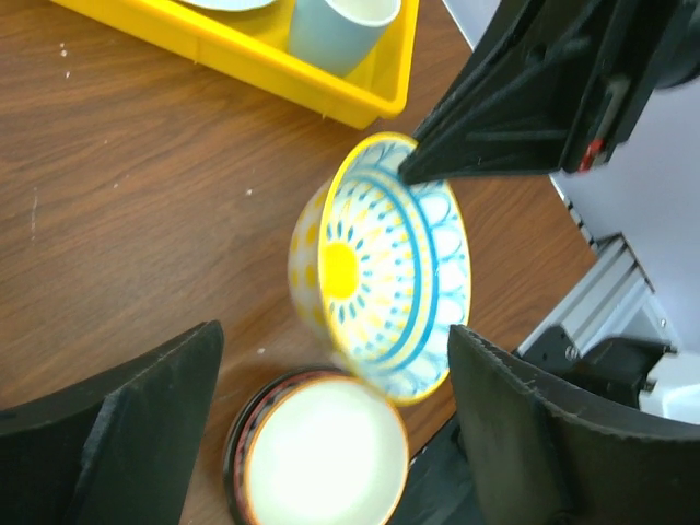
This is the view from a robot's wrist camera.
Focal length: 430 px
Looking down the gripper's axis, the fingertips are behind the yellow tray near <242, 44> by 281 millimeters.
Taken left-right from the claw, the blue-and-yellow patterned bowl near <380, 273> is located 22 millimeters right.
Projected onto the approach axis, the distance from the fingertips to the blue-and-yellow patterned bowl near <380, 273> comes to 78 millimeters.
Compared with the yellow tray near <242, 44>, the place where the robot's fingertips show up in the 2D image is lower.
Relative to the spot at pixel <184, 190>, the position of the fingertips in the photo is lower.
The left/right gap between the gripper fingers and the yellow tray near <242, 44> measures 82 millimeters left.
